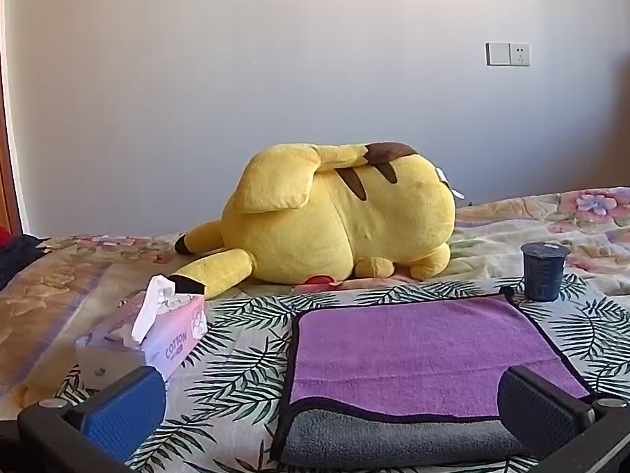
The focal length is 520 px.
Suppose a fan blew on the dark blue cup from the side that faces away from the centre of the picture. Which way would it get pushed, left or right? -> Left.
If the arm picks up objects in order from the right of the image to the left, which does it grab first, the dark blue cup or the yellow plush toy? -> The dark blue cup.
